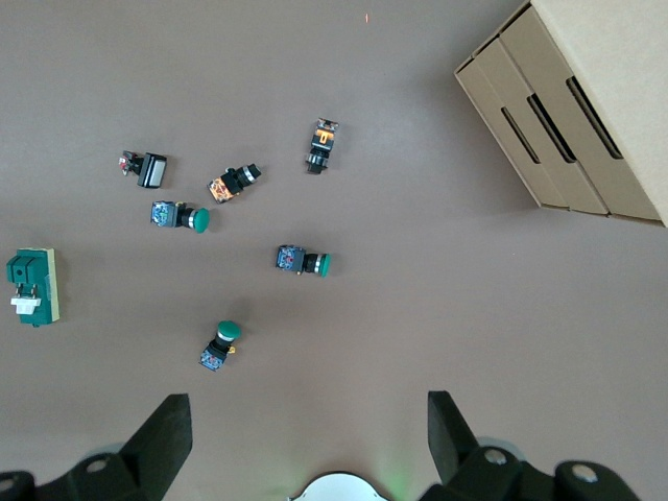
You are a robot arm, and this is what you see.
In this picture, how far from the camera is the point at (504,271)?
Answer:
approx. 63.7 centimetres
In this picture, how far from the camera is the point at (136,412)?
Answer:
approx. 69.5 centimetres
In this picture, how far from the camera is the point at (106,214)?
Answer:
approx. 63.1 centimetres
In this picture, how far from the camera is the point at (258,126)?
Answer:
approx. 60.2 centimetres
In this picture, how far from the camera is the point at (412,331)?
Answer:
approx. 65.9 centimetres
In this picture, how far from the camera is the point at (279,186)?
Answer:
approx. 61.8 centimetres
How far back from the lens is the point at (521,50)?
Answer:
approx. 39.7 centimetres
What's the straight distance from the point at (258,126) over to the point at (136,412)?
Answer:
approx. 52.8 centimetres
